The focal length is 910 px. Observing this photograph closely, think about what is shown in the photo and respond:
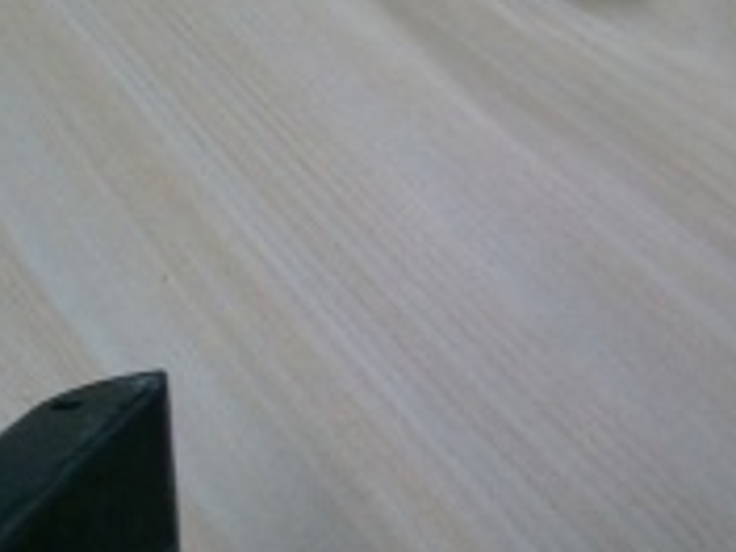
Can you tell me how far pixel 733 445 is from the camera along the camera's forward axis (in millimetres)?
132

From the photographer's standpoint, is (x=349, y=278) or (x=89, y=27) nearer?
(x=349, y=278)

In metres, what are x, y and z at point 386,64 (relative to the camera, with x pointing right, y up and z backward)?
(0.005, 0.042, -0.186)

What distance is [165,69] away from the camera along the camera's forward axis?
7.53 inches

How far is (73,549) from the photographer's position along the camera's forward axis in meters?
0.072

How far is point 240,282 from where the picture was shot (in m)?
0.159

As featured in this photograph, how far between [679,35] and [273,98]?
0.272 feet

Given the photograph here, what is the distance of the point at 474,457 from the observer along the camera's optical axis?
0.136 meters

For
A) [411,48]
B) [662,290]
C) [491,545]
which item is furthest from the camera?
[411,48]

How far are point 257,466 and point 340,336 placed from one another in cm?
2.5

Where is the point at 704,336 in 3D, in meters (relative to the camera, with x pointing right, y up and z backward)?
(0.055, -0.010, -0.143)

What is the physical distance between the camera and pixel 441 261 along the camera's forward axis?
157 mm

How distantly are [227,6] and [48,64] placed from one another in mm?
38

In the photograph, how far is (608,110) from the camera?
173 millimetres

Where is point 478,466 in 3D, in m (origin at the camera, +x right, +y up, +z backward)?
(0.017, -0.029, -0.135)

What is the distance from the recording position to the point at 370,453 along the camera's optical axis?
13.8 cm

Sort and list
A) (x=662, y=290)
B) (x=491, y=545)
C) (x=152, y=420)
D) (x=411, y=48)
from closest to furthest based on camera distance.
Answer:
(x=152, y=420) < (x=491, y=545) < (x=662, y=290) < (x=411, y=48)

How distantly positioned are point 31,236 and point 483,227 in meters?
0.080

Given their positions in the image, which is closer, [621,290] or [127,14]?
[621,290]

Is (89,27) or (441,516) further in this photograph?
(89,27)

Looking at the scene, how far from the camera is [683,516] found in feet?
0.415
